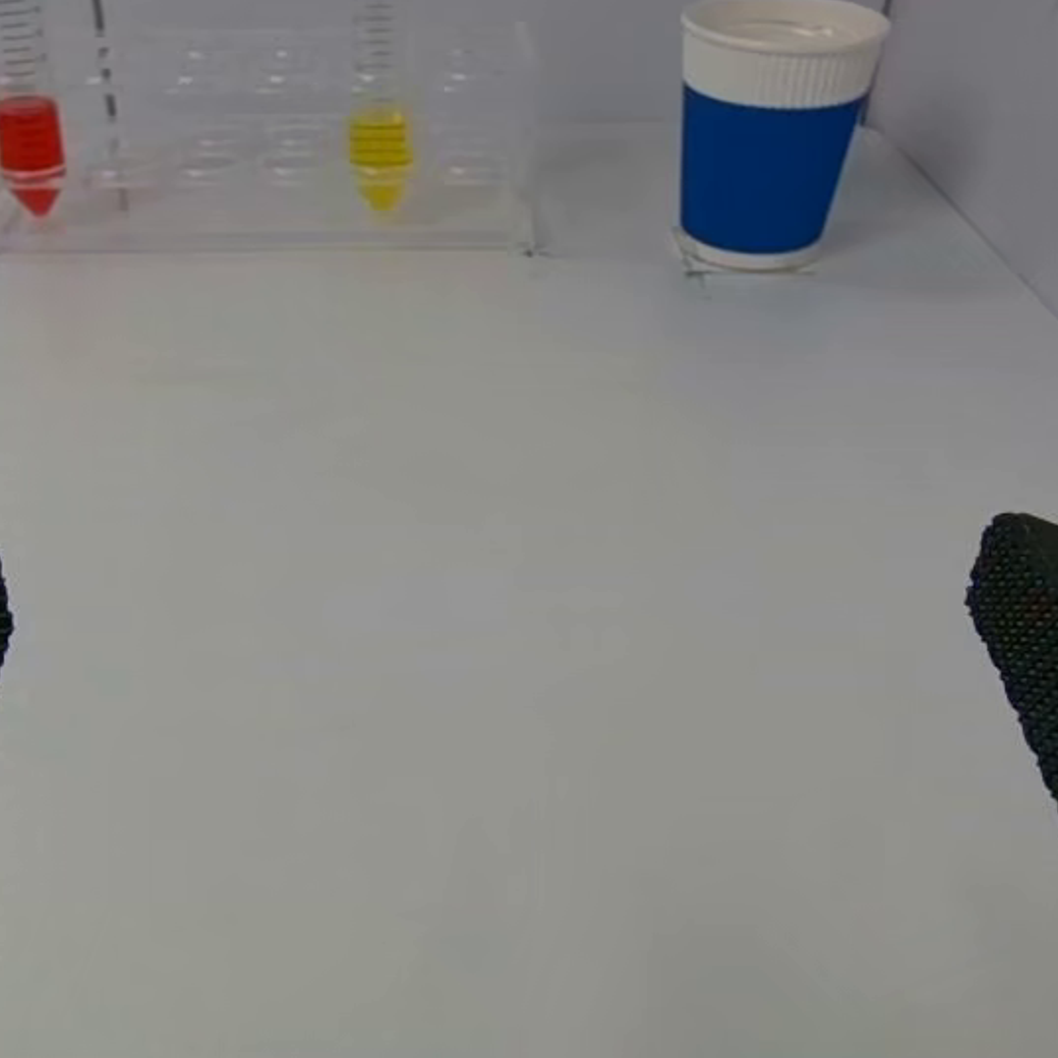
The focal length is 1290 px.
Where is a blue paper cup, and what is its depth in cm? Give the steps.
Location: (779, 50)
Edge pixels: (683, 131), (850, 134)
Span in the image = √((850 − 683)² + (134 − 131)²) = 167 px
Physical span ≈ 6.2 cm
Depth = focal length × physical span ÷ span in the image = 1290 × 6.2 ÷ 167 = 47.9 cm
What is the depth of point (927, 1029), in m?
0.24
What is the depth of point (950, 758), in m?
0.30
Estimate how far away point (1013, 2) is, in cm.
51.8
